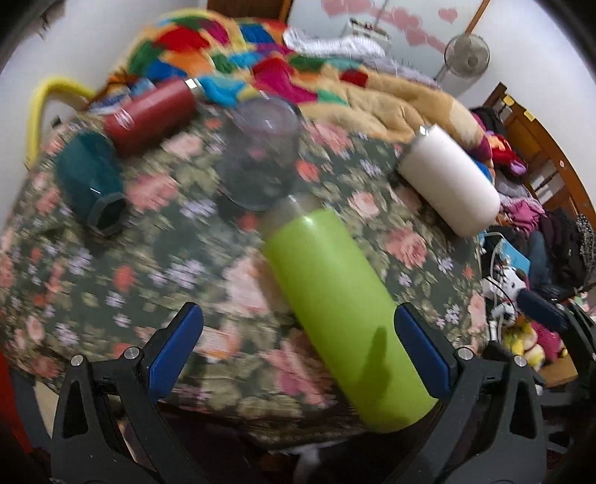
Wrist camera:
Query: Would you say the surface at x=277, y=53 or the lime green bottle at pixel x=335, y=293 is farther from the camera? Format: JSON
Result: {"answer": "surface at x=277, y=53"}
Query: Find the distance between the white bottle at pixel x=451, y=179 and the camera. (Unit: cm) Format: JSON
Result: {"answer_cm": 20.5}
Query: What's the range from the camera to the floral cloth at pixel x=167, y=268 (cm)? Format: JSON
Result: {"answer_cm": 16.3}
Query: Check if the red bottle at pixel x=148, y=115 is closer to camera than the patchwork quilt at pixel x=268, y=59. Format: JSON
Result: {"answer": true}
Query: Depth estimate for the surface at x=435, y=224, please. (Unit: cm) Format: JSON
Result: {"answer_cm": 25.3}
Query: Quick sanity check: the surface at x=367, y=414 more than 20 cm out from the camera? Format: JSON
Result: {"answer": false}
